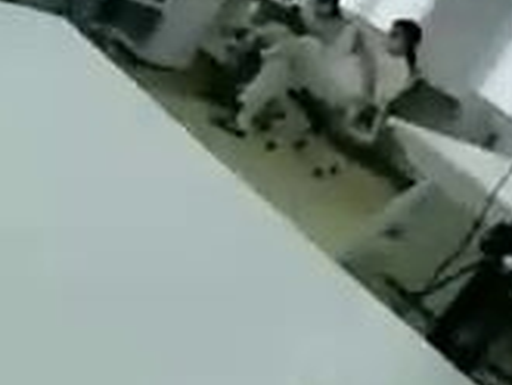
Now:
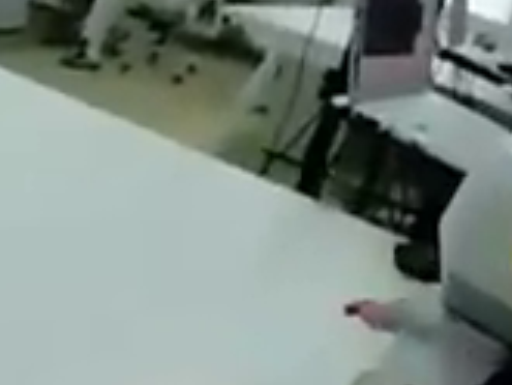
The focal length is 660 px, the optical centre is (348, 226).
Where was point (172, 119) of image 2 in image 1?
[307, 214]
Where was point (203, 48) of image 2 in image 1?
[351, 152]
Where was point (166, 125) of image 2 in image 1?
[293, 215]
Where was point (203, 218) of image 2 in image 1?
[329, 352]
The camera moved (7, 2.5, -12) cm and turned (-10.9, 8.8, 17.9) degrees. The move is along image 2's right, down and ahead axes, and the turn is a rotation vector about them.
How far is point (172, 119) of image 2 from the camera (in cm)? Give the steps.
Same point in image 1: (307, 214)
Lens distortion: too large to triangulate
Depth ≈ 328.2 cm
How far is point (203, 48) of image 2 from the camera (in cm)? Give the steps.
Same point in image 1: (351, 152)
Lens distortion: too large to triangulate
Depth ≈ 447.5 cm
